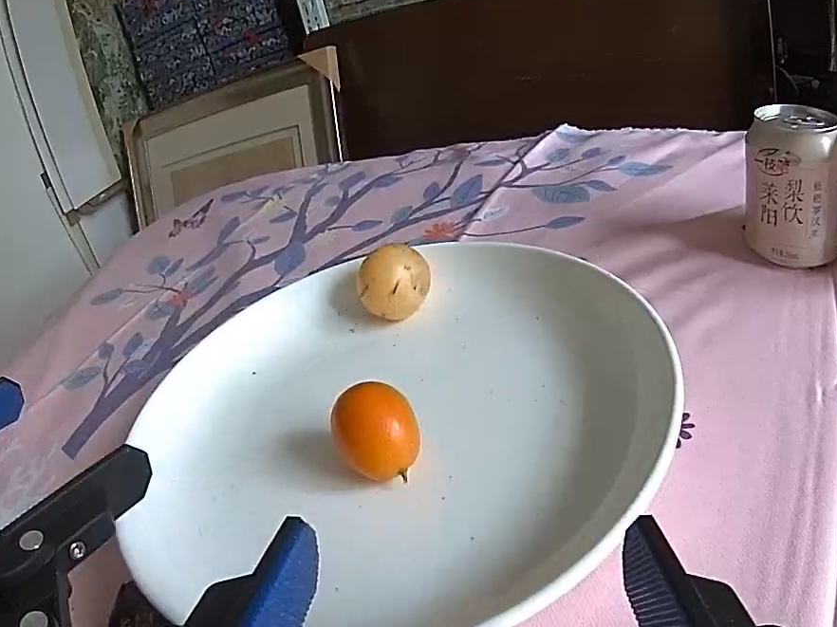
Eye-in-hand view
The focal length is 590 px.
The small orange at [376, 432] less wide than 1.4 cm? No
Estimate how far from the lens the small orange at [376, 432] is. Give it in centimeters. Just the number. 22.8
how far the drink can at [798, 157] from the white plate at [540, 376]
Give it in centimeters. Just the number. 19.1
